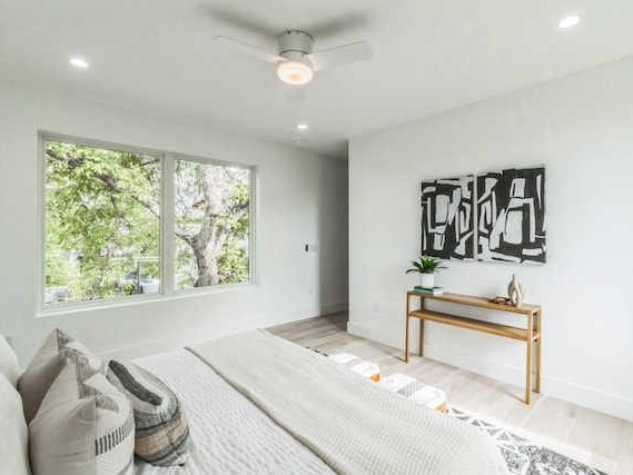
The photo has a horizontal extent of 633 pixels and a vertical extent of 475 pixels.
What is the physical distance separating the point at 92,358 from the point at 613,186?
335 cm

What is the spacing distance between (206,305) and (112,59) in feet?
8.61

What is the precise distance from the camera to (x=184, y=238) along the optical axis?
3855 millimetres

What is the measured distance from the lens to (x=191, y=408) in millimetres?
1417

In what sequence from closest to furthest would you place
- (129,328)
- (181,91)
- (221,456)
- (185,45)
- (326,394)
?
1. (221,456)
2. (326,394)
3. (185,45)
4. (181,91)
5. (129,328)

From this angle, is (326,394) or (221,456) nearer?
(221,456)

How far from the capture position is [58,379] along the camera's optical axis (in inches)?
41.3

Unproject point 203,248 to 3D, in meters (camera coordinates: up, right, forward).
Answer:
(-0.14, -1.41, 4.03)

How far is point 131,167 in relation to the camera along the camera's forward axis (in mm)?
3532

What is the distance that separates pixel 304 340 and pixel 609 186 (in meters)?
3.27

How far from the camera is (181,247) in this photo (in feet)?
12.6

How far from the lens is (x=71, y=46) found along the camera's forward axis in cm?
219

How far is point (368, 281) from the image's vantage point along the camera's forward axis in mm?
4014

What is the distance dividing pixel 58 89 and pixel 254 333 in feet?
8.93

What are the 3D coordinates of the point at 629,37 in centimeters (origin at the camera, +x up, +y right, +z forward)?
(129, 201, 197)

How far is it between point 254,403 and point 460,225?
99.6 inches

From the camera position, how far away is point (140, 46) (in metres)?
2.18

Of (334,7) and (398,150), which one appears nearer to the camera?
(334,7)

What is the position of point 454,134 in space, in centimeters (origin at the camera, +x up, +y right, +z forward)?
(105, 140, 317)

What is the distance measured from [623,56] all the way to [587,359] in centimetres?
226

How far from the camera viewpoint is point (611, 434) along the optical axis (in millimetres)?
2042

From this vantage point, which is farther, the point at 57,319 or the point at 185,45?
the point at 57,319

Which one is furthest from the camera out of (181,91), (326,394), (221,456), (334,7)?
(181,91)
